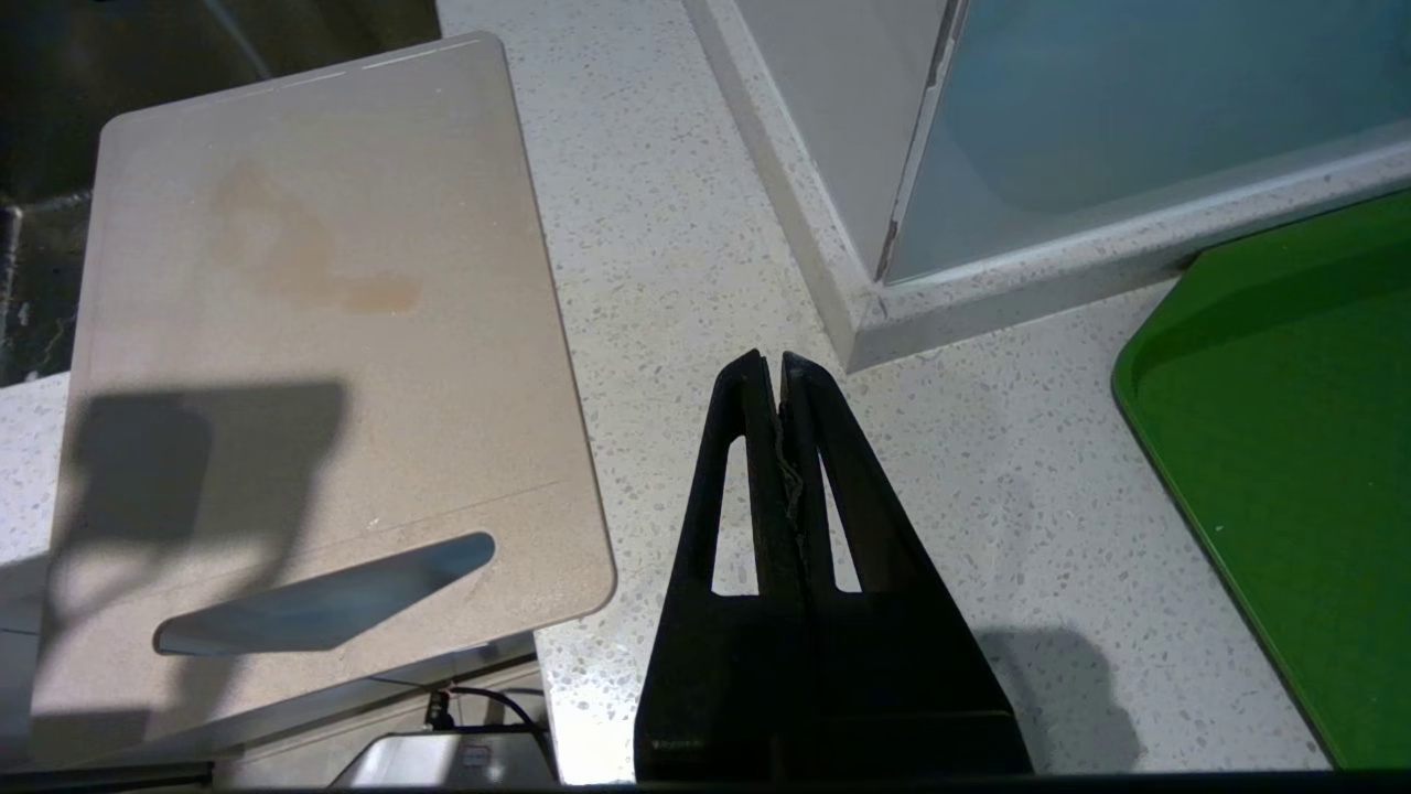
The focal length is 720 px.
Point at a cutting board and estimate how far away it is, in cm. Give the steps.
Position in the image: (320, 332)
Endpoints: (63, 444), (564, 336)
Size in pixels = sqrt((564 - 63)^2 + (444 - 336)^2) = 513 px
True size ≈ 27.3 cm
Distance from the camera = focal length * true size / size in pixels = 720 * 27.3 / 513 = 38.3 cm
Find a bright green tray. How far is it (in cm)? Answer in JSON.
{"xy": [1289, 440], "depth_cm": 34.4}
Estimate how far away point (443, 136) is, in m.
0.46
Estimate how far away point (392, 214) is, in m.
0.43
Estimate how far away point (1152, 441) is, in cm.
33.7
